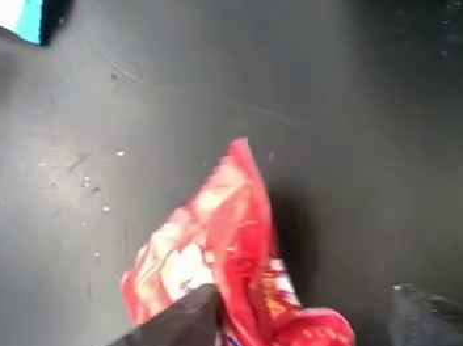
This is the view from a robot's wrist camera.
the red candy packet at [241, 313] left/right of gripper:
left
